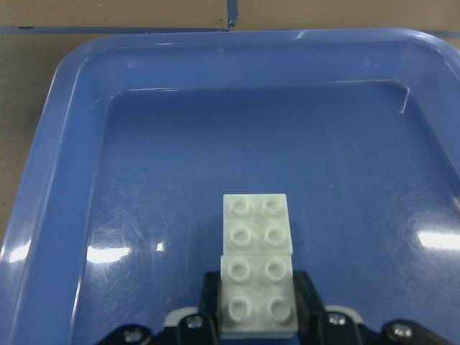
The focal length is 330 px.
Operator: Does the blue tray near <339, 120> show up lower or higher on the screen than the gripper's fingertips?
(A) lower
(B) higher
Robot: (B) higher
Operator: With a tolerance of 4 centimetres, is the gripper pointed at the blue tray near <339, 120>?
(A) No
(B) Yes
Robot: (A) No
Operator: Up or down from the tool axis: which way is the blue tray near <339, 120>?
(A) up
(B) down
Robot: (A) up
